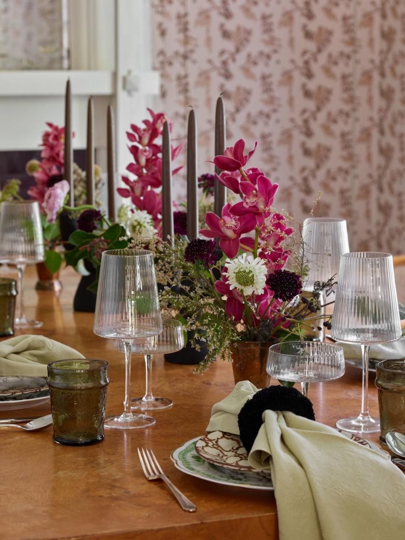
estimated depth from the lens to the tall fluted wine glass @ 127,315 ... 1.56 m
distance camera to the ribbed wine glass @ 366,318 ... 1.55 m
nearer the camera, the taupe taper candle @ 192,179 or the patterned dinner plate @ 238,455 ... The patterned dinner plate
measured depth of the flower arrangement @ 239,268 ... 1.62 m
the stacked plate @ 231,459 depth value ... 1.41 m
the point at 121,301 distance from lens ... 1.56 m
